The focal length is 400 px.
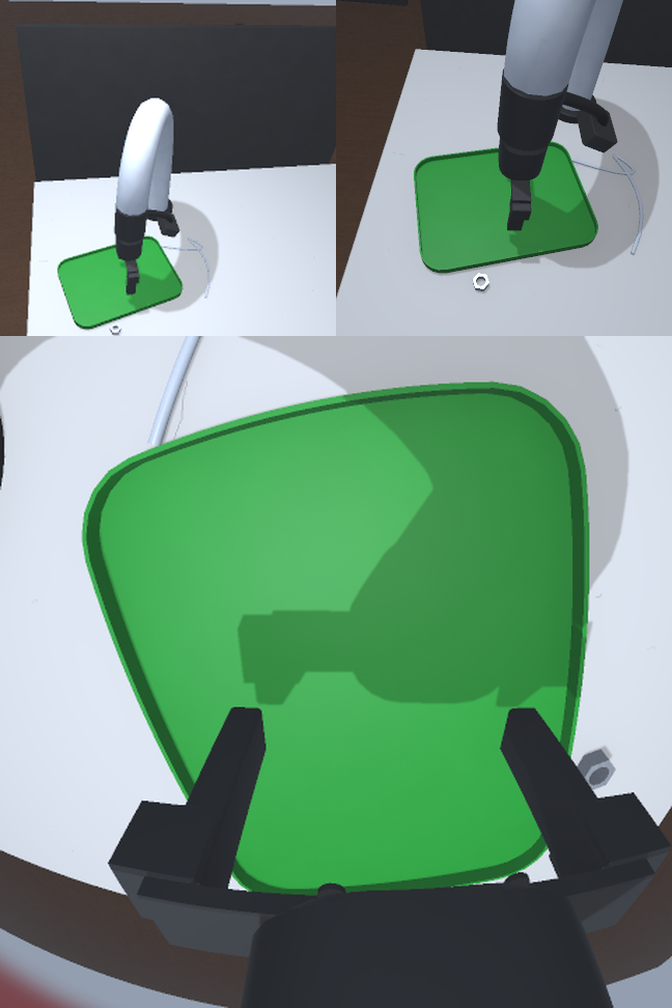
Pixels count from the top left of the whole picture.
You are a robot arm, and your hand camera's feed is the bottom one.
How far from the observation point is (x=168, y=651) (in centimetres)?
16.2

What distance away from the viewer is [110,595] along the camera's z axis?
0.486 ft

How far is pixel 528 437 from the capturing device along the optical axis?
11.6 centimetres

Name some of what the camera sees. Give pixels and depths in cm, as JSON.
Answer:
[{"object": "nut", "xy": [591, 764], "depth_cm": 17.4}, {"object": "tray", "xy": [357, 620], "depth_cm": 15.2}]

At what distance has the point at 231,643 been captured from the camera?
6.26 inches

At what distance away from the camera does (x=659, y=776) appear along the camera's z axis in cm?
19.0

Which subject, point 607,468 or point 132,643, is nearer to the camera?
point 607,468

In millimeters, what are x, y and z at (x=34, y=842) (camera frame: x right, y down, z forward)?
(-257, 144, 251)

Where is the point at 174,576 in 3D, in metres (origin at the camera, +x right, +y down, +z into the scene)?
(-0.064, -0.038, 0.147)

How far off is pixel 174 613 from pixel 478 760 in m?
0.153

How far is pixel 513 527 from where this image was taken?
0.434ft

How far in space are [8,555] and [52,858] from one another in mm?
260

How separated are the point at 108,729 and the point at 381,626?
0.150 meters

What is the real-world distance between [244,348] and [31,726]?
0.226 m

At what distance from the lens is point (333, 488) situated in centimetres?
13.0

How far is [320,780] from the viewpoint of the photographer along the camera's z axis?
0.623 ft
